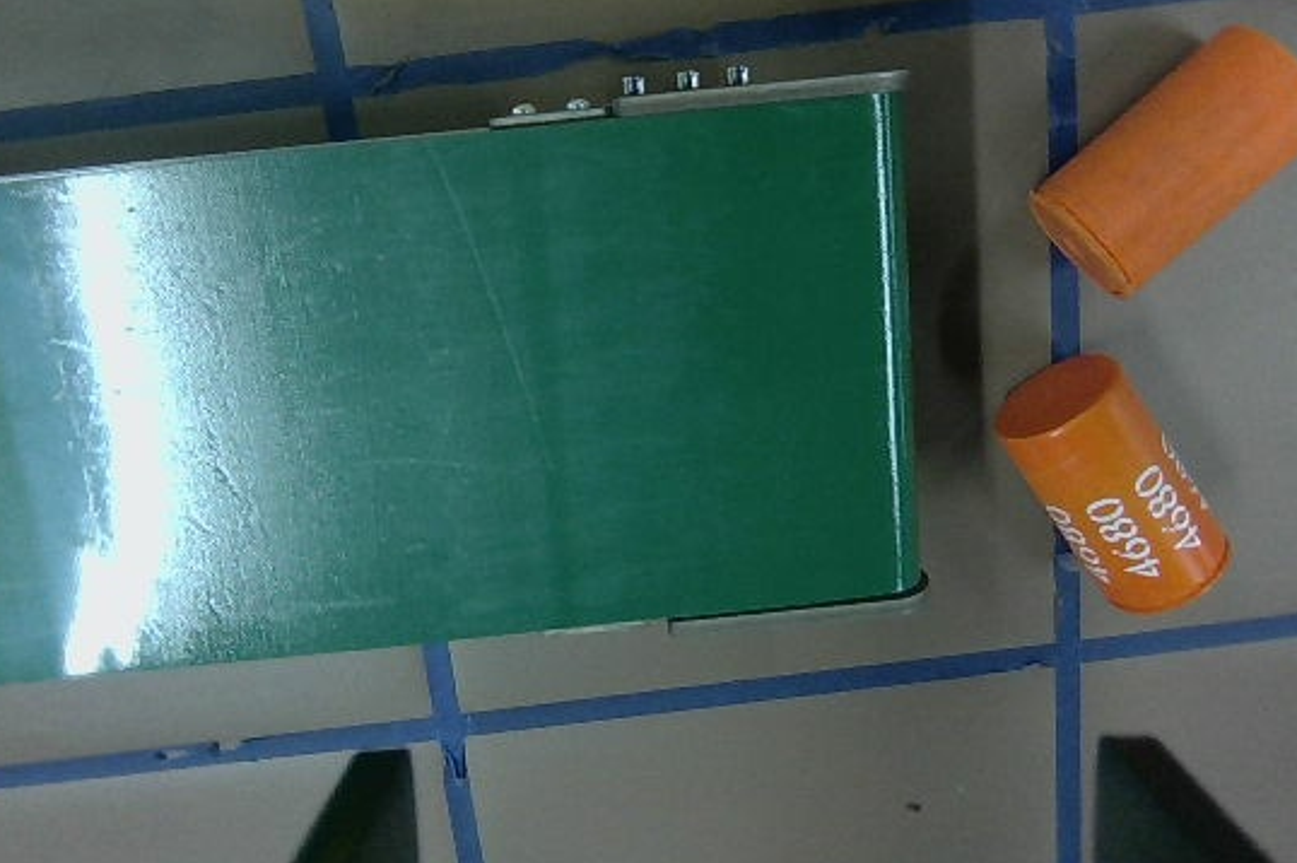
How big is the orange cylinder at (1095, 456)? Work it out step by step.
Actual size ≈ 8.9 cm
Opposite edges: (1042, 374), (1188, 601)
Size in pixels = √((1188 - 1042)² + (601 - 374)²) = 270 px
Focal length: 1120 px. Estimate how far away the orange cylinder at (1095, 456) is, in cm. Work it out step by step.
Distance from the camera = focal length × actual size / size in pixels = 1120 × 8.9 / 270 = 36.9 cm
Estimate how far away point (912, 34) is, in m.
0.36
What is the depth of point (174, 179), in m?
0.30
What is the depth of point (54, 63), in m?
0.36
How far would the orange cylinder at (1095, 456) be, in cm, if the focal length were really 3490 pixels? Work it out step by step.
Distance from the camera = focal length × actual size / size in pixels = 3490 × 8.9 / 270 = 115.0 cm
